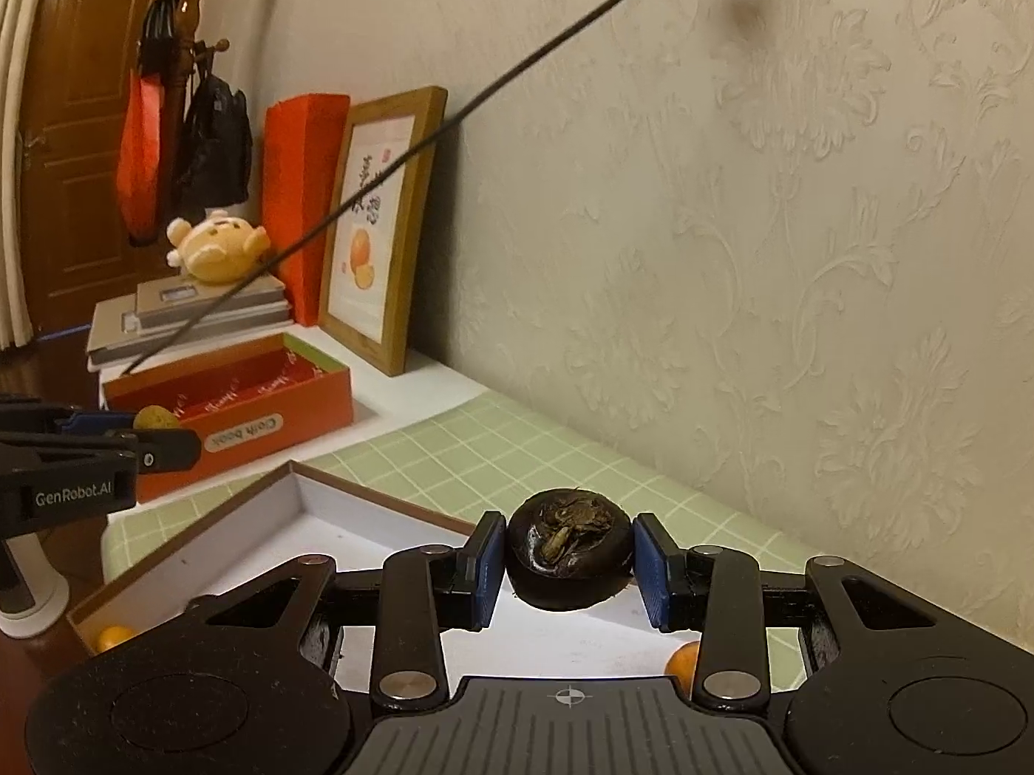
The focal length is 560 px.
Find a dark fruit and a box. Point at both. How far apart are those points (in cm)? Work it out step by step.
Dark fruit: at (568, 541), depth ≈ 13.2 cm
Box: at (260, 397), depth ≈ 43.4 cm
Difference across the image ≈ 27.5 cm
Depth difference = 43.4 − 13.2 = 30.2 cm
Distance = √(difference across the image² + depth difference²) = √(27.5² + 30.2²) = 40.8 cm
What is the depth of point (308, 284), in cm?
78.1
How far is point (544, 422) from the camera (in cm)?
53.8
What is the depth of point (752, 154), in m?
0.374
